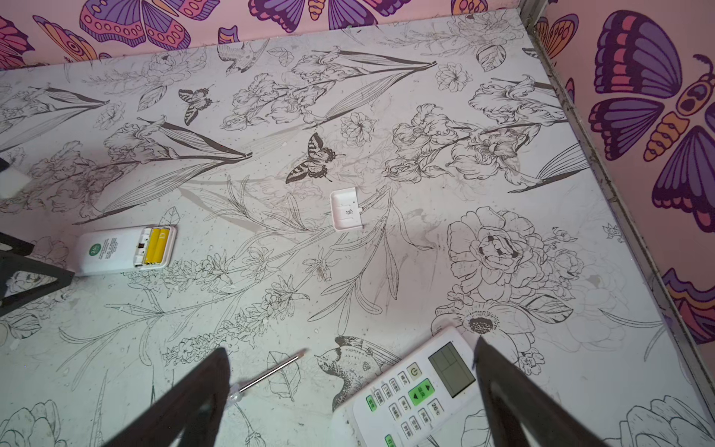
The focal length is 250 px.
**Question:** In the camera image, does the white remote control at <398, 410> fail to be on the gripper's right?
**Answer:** no

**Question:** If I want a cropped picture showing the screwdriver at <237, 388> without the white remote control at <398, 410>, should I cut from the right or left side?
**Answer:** right

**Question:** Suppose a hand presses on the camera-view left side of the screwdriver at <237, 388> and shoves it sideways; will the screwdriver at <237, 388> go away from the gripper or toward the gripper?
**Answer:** toward the gripper

